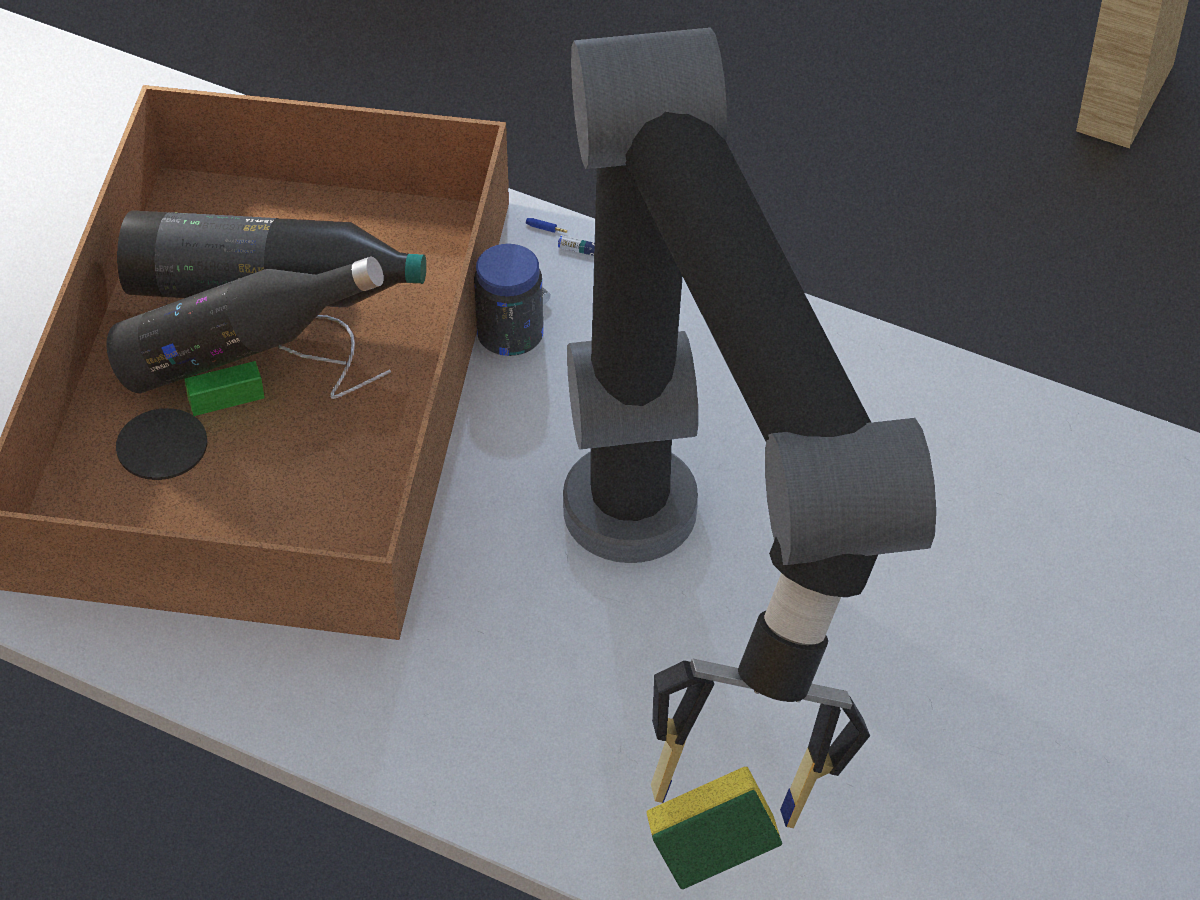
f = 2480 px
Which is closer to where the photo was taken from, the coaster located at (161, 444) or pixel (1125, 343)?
the coaster located at (161, 444)

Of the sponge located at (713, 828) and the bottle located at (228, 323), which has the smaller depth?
the sponge

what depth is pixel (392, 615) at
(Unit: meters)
2.33 meters

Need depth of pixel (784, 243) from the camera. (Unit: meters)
3.55 meters

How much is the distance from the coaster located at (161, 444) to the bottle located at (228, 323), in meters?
0.15 meters

